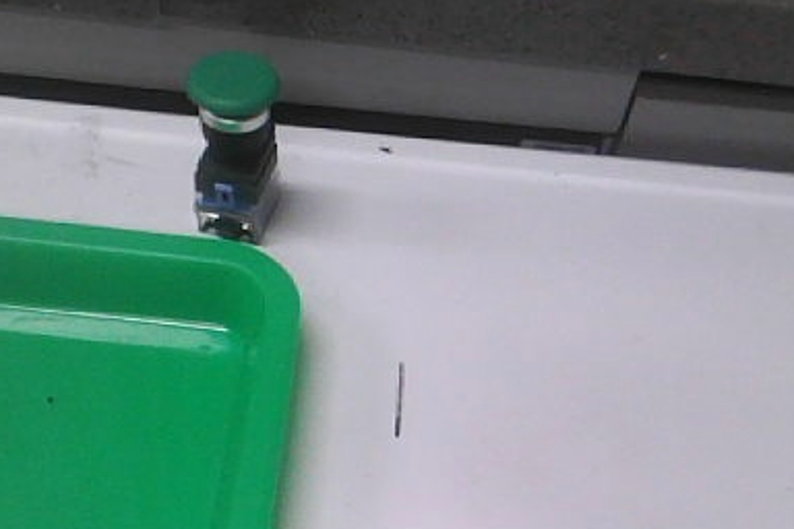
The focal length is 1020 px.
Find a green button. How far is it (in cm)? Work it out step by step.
Location: (234, 85)
Endpoints: (187, 85), (278, 85)
Apparent size = 278 - 187 = 91 px
Real size ≈ 3.7 cm
Depth = focal length * real size / apparent size = 1020 * 3.7 / 91 = 41.5 cm
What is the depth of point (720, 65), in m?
0.463
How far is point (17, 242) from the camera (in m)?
0.411
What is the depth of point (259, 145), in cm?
43.4
